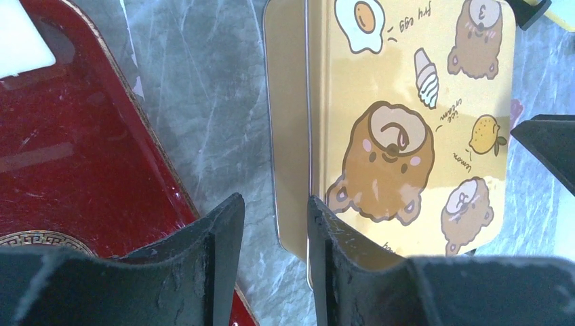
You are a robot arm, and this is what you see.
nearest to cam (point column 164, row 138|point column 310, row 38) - Point column 310, row 38
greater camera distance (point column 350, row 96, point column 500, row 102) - Point column 500, row 102
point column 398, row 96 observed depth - 16.2 cm
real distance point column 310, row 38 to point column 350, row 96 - 3.4 cm
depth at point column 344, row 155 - 14.9 cm
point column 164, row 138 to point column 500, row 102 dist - 23.4 cm
